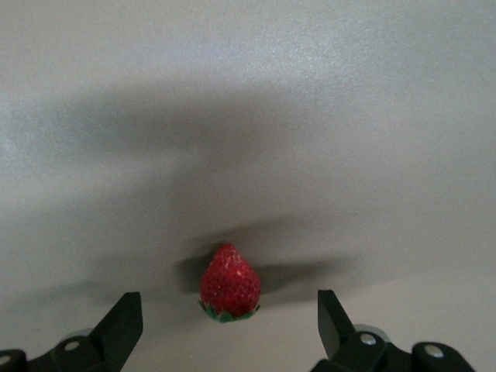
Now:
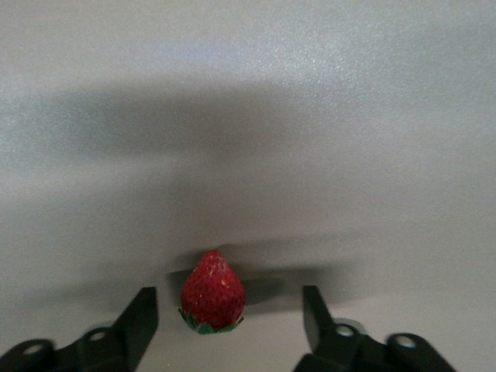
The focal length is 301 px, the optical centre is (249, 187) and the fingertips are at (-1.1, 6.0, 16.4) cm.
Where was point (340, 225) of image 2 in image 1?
[345, 211]
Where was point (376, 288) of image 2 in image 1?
[384, 270]
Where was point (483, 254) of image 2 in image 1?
[484, 230]
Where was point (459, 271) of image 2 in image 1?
[462, 248]
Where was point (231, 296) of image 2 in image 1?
[247, 285]
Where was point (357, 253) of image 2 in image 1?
[363, 237]
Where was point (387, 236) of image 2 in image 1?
[391, 219]
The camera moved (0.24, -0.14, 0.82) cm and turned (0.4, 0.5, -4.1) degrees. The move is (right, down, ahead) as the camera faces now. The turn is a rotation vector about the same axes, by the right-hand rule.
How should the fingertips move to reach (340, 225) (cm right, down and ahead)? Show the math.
Match in image 1: (345, 211)
Lens distortion: small
Without the rotation = (345, 211) rotated by (-0.4, -0.5, 4.1) degrees = (340, 220)
Parallax in y = 220 - 225 = -5 px, too small to triangulate
Depth: about 15.0 cm
Right of the camera = (x - centre x) * depth / focal length = (340 - 249) * 15.0 / 301 = 4.5 cm
Down from the camera = (y - centre y) * depth / focal length = (225 - 187) * 15.0 / 301 = 1.9 cm
From the fingertips = (right, down, depth) - fingertips = (4.5, 1.9, 15.0) - (-1.1, 6.0, 16.4) = (5.6, -4.1, -1.4) cm
Between the fingers? no
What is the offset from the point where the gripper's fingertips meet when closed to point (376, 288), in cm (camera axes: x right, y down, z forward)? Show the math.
Match in image 1: (384, 270)
Lens distortion: small
Without the rotation = (384, 270) rotated by (-0.4, -0.5, 4.1) degrees = (375, 281)
Parallax in y = 281 - 288 = -7 px, too small to triangulate
Depth: about 16.1 cm
Right of the camera = (x - centre x) * depth / focal length = (376 - 249) * 16.1 / 301 = 6.8 cm
Down from the camera = (y - centre y) * depth / focal length = (288 - 187) * 16.1 / 301 = 5.4 cm
From the fingertips = (right, down, depth) - fingertips = (6.8, 5.4, 16.1) - (-1.1, 6.0, 16.4) = (7.9, -0.6, -0.3) cm
Between the fingers? no
